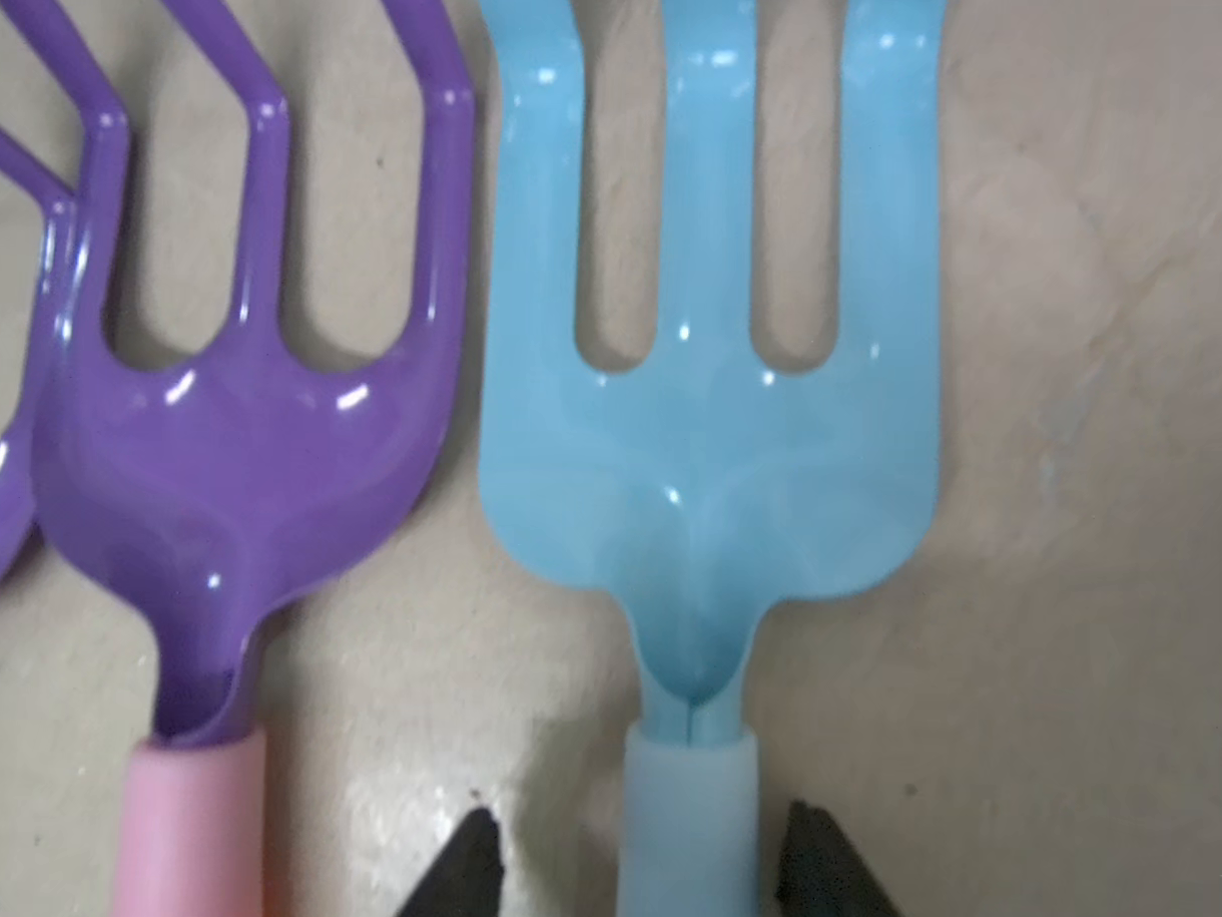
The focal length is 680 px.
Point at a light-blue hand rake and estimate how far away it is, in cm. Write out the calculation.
Location: (707, 484)
Edge pixels: (481, 487), (936, 487)
Size in the image = 936 − 481 = 455 px
True size ≈ 6.7 cm
Distance from the camera = focal length × true size ÷ size in the image = 680 × 6.7 ÷ 455 = 10.0 cm
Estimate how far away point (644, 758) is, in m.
0.09
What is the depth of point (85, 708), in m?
0.12
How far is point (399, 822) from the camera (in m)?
0.11
